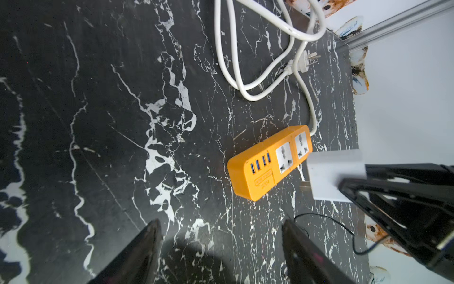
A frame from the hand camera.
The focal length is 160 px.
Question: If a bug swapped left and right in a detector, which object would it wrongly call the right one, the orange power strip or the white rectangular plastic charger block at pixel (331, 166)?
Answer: the orange power strip

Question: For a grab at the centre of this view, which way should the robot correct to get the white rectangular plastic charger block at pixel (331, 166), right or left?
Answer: right

